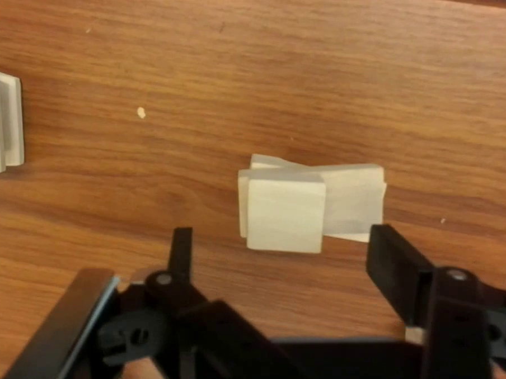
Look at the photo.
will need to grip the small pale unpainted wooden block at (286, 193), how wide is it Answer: 33mm
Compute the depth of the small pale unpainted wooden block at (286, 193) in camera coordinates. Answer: 181mm
